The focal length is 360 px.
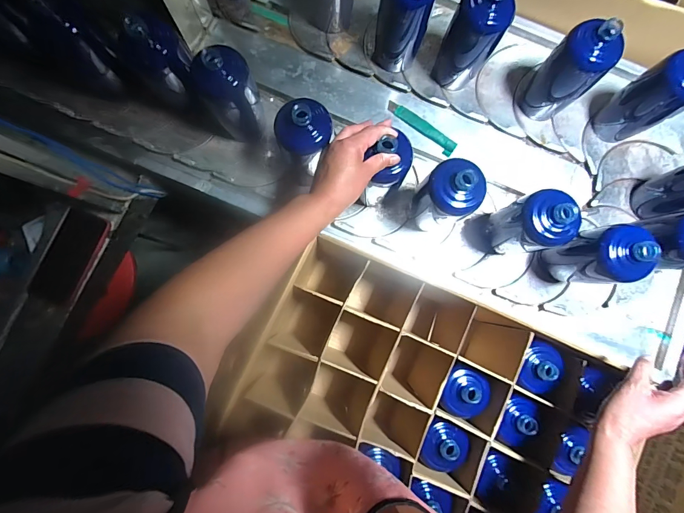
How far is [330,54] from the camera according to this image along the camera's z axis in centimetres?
66.6

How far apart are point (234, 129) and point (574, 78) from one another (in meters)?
0.559

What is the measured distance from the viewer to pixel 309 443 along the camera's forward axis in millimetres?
324

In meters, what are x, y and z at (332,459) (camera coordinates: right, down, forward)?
(-0.008, 0.165, 0.293)

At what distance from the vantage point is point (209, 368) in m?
0.323

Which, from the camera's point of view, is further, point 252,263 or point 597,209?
point 597,209

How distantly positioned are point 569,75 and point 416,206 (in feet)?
1.016

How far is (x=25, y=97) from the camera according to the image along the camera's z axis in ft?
2.080

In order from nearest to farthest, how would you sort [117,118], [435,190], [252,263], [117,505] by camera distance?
1. [117,505]
2. [252,263]
3. [435,190]
4. [117,118]

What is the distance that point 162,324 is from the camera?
30.8 centimetres

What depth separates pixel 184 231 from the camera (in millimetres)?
1331

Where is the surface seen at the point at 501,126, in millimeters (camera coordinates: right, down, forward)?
(295, -241, 667)

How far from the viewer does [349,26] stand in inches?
26.45

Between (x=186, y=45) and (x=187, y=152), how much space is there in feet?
0.573

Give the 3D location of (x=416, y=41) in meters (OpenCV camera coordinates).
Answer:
(0.126, -0.363, 0.610)

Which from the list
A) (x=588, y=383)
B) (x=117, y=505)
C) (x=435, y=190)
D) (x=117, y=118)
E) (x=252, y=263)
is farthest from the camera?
(x=117, y=118)

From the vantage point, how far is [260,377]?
65.5cm

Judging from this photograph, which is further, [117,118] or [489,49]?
[117,118]

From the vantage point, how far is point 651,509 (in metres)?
0.989

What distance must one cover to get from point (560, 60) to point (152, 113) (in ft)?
2.270

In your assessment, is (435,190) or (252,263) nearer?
(252,263)

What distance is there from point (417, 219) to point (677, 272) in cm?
47.8

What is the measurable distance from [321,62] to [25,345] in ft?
2.349
